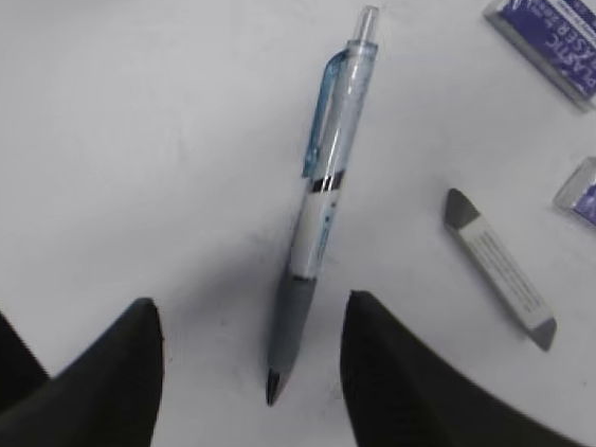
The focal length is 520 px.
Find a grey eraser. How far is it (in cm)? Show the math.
Location: (500, 270)
Edges: (446, 198), (553, 340)
Apparent size = √((553 - 446)² + (340 - 198)²) = 178 px
Physical size ≈ 6.4 cm
Depth = focal length · physical size / apparent size = 520 · 6.4 / 178 = 18.7 cm
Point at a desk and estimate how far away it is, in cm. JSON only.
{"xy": [108, 152], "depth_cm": 17.9}
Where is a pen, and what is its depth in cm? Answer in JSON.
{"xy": [322, 199], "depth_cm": 17.2}
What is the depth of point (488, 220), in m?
0.180
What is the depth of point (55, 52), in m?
0.172
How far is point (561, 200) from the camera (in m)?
0.175
